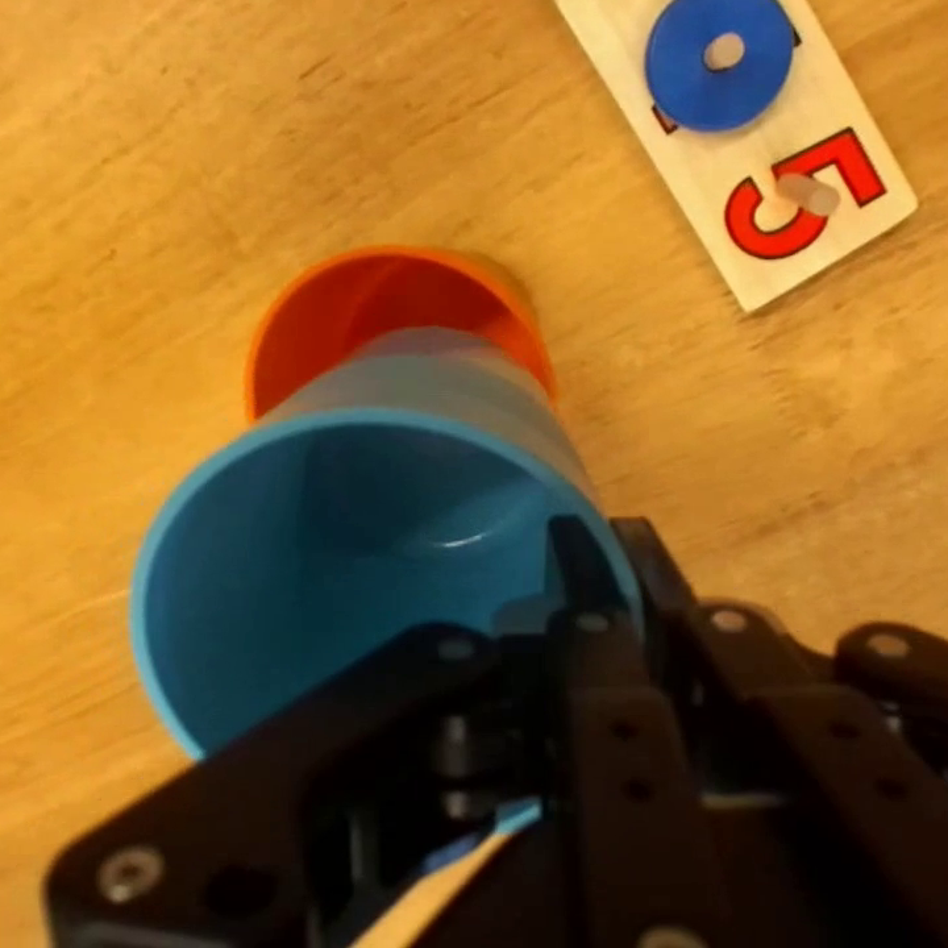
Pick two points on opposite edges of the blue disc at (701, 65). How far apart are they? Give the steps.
Physical span ≈ 3.7 cm
Endpoints: (645, 65), (789, 65)
Apparent span = 789 - 645 = 144 px
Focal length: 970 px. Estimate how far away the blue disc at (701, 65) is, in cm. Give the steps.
Depth = focal length × physical span / apparent span = 970 × 3.7 / 144 = 24.9 cm
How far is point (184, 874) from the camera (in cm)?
8.3
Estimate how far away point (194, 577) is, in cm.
16.1
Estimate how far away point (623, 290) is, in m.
0.295
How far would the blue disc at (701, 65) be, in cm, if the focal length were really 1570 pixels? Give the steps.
Depth = focal length × physical span / apparent span = 1570 × 3.7 / 144 = 40.3 cm
